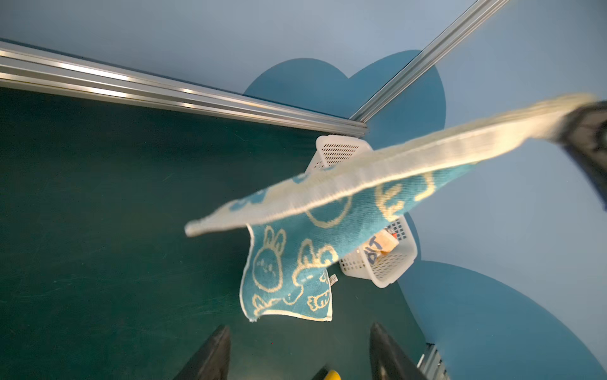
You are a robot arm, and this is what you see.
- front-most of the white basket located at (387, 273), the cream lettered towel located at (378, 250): the white basket
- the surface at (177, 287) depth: 12.0 in
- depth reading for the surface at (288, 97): 20.6 in
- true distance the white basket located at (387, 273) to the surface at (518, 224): 12.5 in
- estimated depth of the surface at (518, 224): 19.0 in
